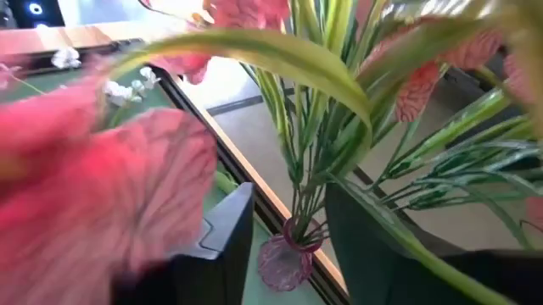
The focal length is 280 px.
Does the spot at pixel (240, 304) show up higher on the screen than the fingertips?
no
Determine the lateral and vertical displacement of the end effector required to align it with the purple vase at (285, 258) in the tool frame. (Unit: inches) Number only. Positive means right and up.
0.2, -5.5
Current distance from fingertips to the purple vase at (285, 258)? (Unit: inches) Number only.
7.3
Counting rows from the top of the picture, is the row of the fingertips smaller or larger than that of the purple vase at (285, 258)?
smaller
